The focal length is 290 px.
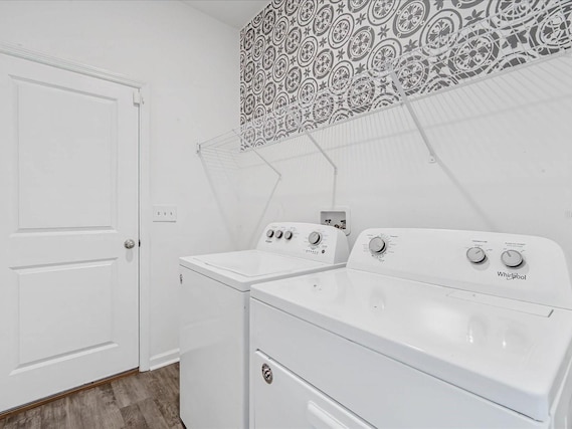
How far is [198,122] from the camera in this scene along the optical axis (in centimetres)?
224

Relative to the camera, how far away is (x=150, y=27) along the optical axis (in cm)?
200

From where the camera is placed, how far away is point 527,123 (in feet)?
3.22

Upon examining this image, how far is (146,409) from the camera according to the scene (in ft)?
5.22

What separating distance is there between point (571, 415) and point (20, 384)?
236 cm

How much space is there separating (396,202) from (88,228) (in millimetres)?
1829

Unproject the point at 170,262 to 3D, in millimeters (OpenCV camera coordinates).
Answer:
(-856, 358, 2101)

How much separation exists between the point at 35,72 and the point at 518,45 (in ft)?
7.64

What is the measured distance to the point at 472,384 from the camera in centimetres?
45

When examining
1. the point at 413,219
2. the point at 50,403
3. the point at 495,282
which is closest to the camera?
the point at 495,282

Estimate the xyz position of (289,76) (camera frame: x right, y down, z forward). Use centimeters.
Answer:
(2, -93, 194)

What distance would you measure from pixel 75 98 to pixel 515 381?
2.30 m

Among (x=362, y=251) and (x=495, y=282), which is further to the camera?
(x=362, y=251)

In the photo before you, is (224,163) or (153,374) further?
(224,163)

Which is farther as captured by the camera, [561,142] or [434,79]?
[434,79]

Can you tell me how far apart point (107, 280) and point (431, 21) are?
2.27m

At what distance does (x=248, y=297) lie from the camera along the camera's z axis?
38.1 inches

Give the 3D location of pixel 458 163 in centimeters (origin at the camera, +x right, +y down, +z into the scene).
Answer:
(68, -20, 114)

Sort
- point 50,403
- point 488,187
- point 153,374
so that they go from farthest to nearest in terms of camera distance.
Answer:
point 153,374 > point 50,403 > point 488,187

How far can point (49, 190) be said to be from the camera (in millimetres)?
1661

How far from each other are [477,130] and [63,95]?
7.17ft

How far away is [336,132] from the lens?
5.31ft

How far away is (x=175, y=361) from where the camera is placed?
2107 mm
